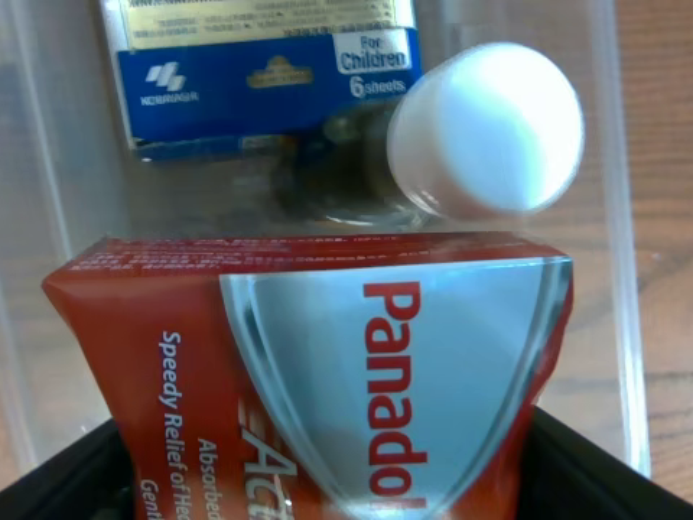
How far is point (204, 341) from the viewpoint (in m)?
0.066

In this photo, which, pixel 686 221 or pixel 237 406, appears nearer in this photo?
pixel 237 406

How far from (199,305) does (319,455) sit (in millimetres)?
29

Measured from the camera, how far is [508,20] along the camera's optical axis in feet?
0.666

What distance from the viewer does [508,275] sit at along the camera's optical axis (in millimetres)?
68

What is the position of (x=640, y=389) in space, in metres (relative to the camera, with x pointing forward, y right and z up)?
(0.234, 0.142, -0.063)

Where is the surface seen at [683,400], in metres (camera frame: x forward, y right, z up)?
(0.241, 0.167, -0.070)

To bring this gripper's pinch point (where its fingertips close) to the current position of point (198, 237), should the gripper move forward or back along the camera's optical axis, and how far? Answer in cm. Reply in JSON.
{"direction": "forward", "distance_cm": 8.3}

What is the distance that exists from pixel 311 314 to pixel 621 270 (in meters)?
0.209

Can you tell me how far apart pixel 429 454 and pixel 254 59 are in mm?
134

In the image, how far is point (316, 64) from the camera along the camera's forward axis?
0.527 feet

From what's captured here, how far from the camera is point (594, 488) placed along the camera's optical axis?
0.217 ft

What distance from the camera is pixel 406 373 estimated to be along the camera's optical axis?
69 mm

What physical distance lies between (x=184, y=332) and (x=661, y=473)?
27.0 centimetres

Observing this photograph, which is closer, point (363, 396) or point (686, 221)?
point (363, 396)

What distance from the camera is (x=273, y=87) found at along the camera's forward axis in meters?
0.158

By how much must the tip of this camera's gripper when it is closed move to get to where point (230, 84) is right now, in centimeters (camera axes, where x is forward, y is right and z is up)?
(5.9, -3.2, 9.2)

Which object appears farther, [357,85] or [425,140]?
[357,85]

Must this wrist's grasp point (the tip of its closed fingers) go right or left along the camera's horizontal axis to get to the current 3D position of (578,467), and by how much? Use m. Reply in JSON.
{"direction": "right", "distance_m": 0.040}

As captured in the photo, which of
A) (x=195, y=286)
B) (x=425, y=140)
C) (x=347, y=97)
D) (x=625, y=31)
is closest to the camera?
(x=195, y=286)

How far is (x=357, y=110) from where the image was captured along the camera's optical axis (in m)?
0.159

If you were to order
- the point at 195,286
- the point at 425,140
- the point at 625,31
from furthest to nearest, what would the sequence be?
1. the point at 625,31
2. the point at 425,140
3. the point at 195,286

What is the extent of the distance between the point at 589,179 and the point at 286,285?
198mm

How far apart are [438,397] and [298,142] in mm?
123

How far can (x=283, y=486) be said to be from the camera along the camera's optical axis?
72 millimetres

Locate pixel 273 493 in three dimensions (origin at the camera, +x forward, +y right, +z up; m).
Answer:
(0.072, -0.011, -0.036)

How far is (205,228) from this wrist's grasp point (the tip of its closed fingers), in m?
0.107
